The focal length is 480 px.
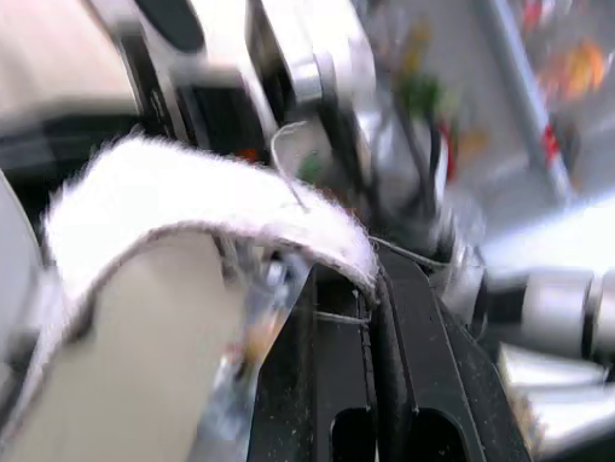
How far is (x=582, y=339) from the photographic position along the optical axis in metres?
0.298

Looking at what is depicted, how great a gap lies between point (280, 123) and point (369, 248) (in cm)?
9.9

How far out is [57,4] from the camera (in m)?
0.247

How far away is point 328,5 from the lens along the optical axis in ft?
0.458

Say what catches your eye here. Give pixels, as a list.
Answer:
- fuzzy white strap [192,196]

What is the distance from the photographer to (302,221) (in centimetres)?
6.8

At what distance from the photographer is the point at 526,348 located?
322mm

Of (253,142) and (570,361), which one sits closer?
(253,142)

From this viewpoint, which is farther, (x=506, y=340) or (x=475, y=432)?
(x=506, y=340)

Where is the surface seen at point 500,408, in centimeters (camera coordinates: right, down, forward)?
(2.5, 2.3, 6.0)

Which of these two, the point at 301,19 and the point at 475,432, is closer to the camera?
the point at 475,432

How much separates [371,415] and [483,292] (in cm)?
30.6

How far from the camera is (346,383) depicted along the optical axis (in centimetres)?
6.1

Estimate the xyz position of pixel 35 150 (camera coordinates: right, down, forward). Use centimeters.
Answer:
(-8.1, -2.4, 14.0)

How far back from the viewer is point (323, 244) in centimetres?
6.9

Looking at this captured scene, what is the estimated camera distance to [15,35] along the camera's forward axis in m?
0.212

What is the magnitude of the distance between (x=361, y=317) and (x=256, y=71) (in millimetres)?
118

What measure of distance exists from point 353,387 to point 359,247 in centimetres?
2.2
